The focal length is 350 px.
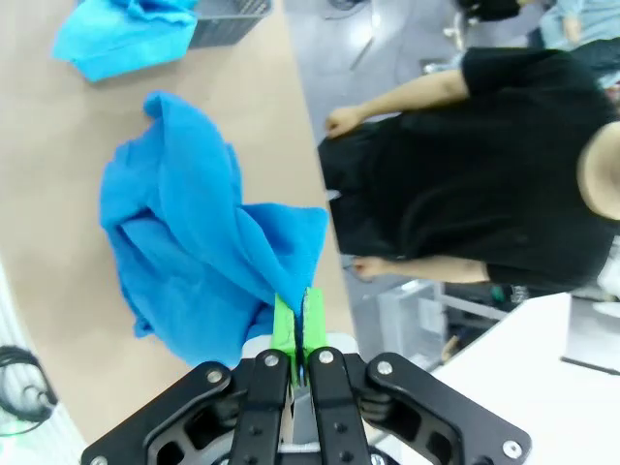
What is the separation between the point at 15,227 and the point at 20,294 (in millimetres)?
108

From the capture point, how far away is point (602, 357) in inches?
75.01

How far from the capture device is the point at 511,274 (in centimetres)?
59.9

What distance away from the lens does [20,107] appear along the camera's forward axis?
1.301ft

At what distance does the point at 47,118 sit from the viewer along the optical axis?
0.424 m

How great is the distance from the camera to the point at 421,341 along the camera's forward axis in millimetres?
2079

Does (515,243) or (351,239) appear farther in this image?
(351,239)

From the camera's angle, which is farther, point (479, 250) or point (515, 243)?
point (479, 250)

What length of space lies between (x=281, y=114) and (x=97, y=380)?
1.887 feet

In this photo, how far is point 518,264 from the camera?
1.834 feet

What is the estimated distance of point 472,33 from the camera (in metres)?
2.219

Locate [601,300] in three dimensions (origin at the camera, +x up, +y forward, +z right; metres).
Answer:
(-0.471, 2.139, 2.383)

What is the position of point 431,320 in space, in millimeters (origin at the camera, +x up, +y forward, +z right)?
(-466, 2014, 737)

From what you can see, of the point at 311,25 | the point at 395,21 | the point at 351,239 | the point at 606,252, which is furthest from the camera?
the point at 395,21

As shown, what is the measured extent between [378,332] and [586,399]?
1.554m

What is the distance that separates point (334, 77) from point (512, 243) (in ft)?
4.631

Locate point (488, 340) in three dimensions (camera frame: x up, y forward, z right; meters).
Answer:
(-0.316, 1.013, 0.581)

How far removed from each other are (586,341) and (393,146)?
2775 millimetres

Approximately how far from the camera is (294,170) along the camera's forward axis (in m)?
0.641

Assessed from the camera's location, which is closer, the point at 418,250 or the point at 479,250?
the point at 479,250

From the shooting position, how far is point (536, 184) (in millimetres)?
479

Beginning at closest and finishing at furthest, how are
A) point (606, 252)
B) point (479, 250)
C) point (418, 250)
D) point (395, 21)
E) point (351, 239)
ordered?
1. point (606, 252)
2. point (479, 250)
3. point (418, 250)
4. point (351, 239)
5. point (395, 21)

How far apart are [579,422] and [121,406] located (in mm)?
2339
